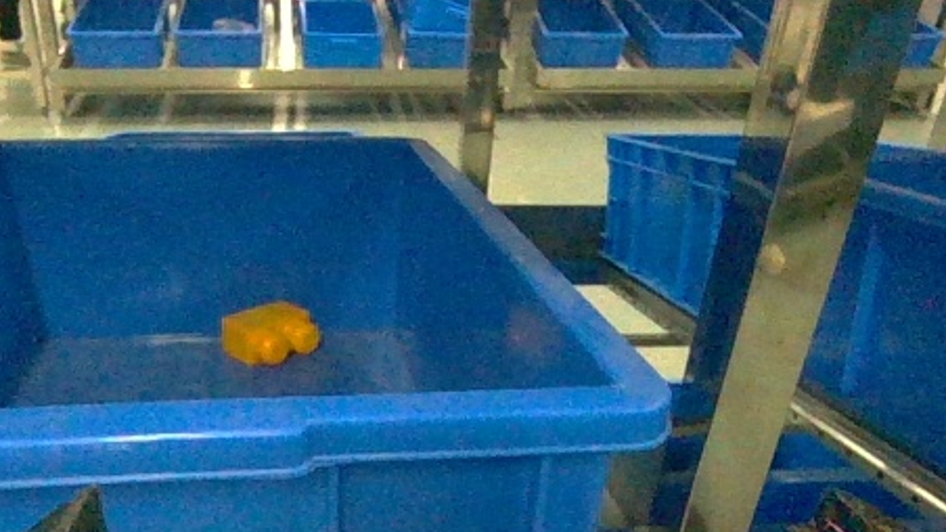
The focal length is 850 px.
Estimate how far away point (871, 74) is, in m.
0.326
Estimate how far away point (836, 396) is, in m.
0.672
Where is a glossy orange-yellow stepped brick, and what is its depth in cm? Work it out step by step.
Location: (271, 331)
Edges: (222, 334), (321, 334)
Size in pixels = 321 − 222 = 99 px
Physical size ≈ 7.8 cm
Distance from the camera = focal length × physical size / size in pixels = 850 × 7.8 / 99 = 67.0 cm
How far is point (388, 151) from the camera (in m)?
0.691
